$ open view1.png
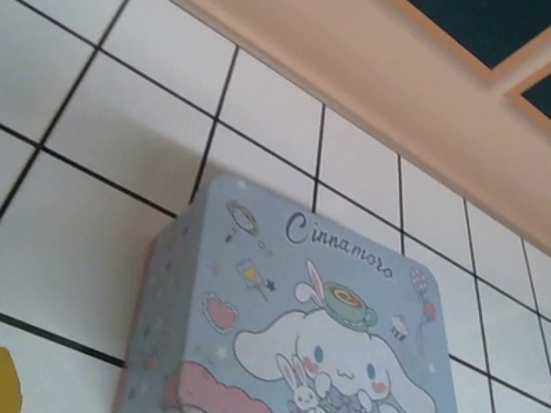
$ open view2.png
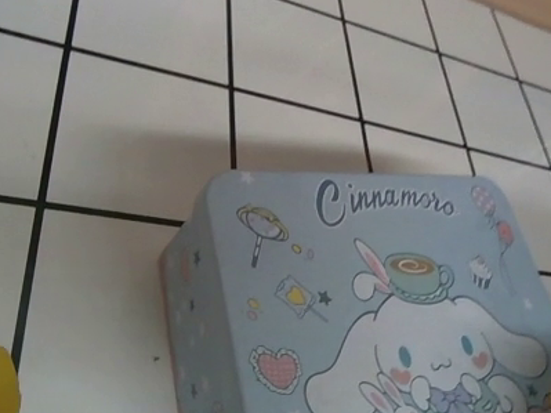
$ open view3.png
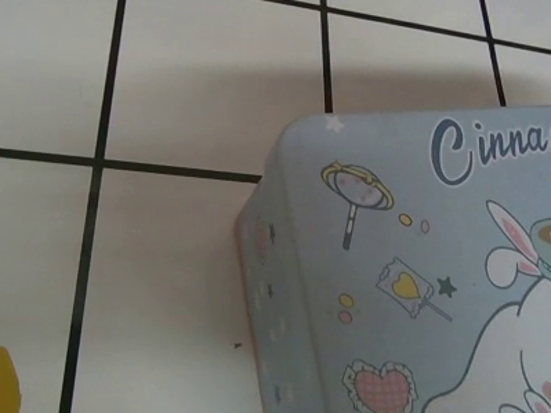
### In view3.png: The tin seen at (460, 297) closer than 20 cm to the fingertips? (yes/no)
Yes

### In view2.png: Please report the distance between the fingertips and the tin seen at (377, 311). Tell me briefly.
The tin seen at (377, 311) is located 13 cm from the end effector's fingertips.

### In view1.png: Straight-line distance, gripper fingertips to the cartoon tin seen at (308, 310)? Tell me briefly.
The cartoon tin seen at (308, 310) sits 19 cm from the gripper's fingertips.

